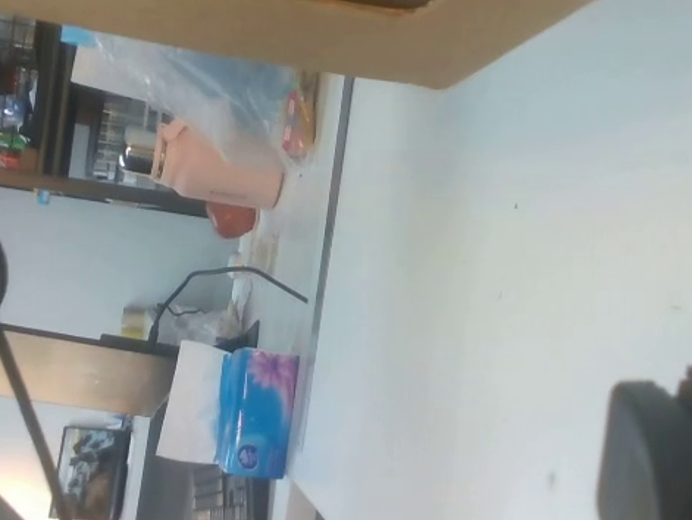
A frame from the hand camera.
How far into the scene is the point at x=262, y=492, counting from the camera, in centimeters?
103.7 centimeters
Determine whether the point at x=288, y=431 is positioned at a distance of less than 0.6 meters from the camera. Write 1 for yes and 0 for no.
0
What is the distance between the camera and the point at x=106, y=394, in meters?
1.251 meters
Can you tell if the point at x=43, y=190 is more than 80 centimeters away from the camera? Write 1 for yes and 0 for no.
1
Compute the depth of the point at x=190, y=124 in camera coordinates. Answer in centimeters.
110.5 centimeters
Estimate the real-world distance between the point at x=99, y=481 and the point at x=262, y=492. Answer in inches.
100.4 inches
